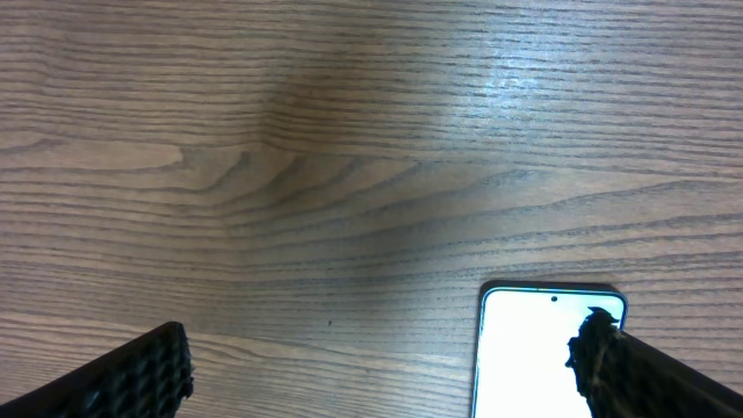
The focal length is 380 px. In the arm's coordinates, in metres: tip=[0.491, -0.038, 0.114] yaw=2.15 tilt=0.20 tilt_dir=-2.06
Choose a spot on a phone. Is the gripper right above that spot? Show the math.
Phone: pixel (532, 312)
Where the gripper would land: (392, 212)
Error right in the picture ≈ 0.080 m
Error up in the picture ≈ -0.055 m
Picture right, in the arm's axes = (cos(yaw), sin(yaw)) = (cos(2.15), sin(2.15)) = (-0.547, 0.837)
Picture up, in the arm's axes = (-sin(yaw), cos(yaw)) = (-0.837, -0.547)
Move = error right * picture right + error up * picture up = 0.080 * (-0.547, 0.837) + (-0.055) * (-0.837, -0.547) = (0.002, 0.097) m
Target = tip + move = (0.491, -0.038) + (0.002, 0.097) = (0.493, 0.059) m
Distance to move = sqrt(0.002^2 + 0.097^2) = 0.097 m
Lined up (within 0.02 m)? 0.097 >= 0.02, so no
